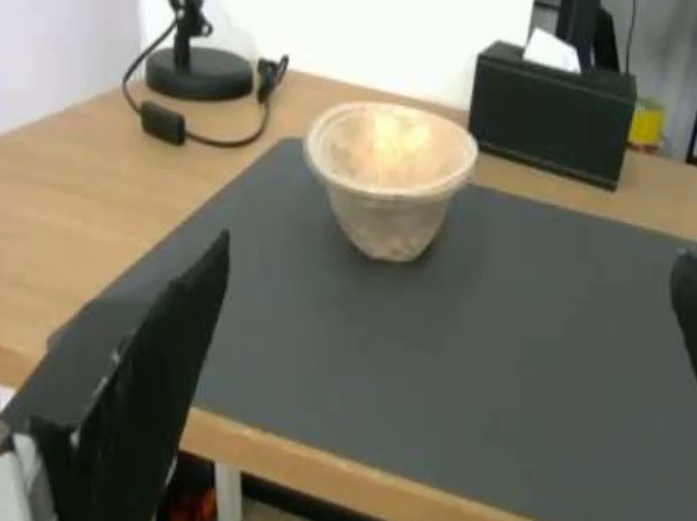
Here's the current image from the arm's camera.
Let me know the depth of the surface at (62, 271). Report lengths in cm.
45.8cm

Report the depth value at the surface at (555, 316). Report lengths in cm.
46.1cm

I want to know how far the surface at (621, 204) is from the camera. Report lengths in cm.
65.8cm

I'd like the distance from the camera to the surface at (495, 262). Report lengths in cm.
52.1cm

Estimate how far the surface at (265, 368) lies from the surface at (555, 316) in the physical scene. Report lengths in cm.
23.8cm

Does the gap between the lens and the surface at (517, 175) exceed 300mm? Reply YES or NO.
YES

